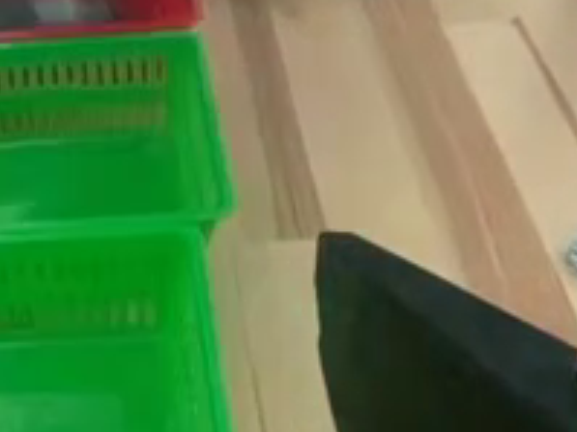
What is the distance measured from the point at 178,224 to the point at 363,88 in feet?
0.582

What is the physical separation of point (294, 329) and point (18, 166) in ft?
0.500

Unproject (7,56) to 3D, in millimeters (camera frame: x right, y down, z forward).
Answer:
(-130, -73, 420)

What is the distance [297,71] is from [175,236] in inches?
7.00

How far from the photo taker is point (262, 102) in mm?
489

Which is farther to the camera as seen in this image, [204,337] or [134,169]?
[134,169]

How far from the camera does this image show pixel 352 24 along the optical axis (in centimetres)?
53.5

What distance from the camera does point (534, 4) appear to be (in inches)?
21.91

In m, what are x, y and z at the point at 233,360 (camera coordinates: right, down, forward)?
(-0.024, 0.058, 0.390)

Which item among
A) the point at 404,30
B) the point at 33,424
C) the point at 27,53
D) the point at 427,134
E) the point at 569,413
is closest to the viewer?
the point at 569,413

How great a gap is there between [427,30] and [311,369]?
0.226 metres

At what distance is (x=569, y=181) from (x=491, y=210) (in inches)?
1.65

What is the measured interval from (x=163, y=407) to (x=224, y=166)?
0.097 m

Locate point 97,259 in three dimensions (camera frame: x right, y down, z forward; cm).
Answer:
(-7.3, 1.7, 35.9)

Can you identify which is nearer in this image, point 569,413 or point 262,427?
point 569,413

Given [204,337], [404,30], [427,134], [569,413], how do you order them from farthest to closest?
[404,30] > [427,134] > [204,337] > [569,413]

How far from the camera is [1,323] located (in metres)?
0.376

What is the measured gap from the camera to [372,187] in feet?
1.502

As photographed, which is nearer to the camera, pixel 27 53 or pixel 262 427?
pixel 262 427

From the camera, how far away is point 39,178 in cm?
43.9

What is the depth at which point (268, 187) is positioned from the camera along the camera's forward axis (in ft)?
1.483

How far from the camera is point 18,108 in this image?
44.1 centimetres

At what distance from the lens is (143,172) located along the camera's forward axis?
44.8 centimetres
